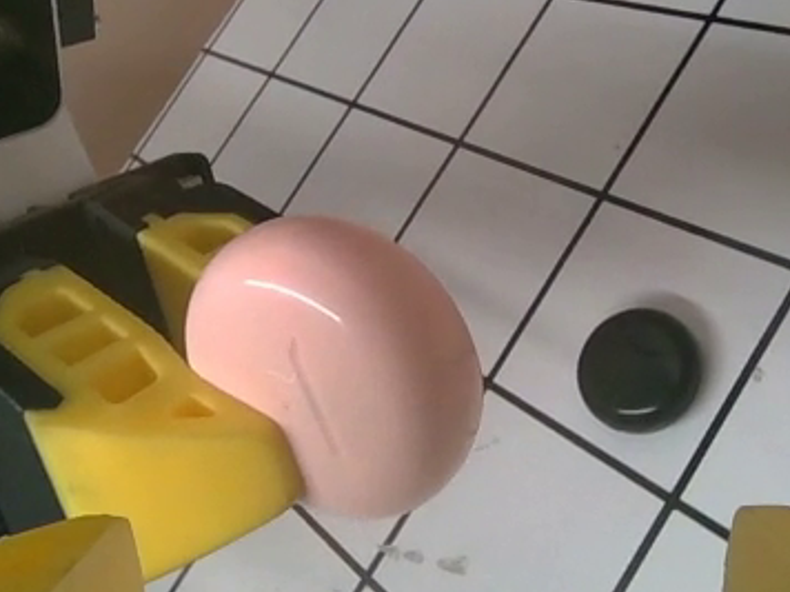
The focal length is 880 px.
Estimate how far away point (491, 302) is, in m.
0.411
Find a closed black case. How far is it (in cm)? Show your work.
Location: (640, 366)
Edges: (596, 415), (684, 327)
Apparent span = √((684 − 596)² + (415 − 327)²) = 124 px
Real span ≈ 4.8 cm
Distance from the camera = focal length × real span ÷ apparent span = 880 × 4.8 ÷ 124 = 34.1 cm
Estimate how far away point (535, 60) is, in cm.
46.8
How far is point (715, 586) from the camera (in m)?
0.299
